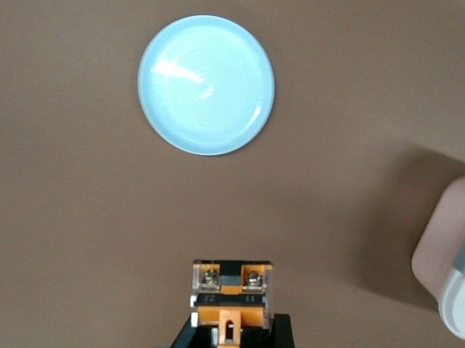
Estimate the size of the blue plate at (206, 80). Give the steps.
Real size ~ 18.5 cm
Opposite edges: (206, 16), (206, 154)
Apparent size = 154 - 16 = 138 px
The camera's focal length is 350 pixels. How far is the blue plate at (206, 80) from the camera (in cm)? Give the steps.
Depth = focal length * real size / apparent size = 350 * 18.5 / 138 = 46.9 cm
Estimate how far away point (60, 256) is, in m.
0.547
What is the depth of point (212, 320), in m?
0.134
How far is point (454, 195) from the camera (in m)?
0.525
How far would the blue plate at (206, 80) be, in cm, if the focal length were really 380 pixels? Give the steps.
Depth = focal length * real size / apparent size = 380 * 18.5 / 138 = 50.9 cm
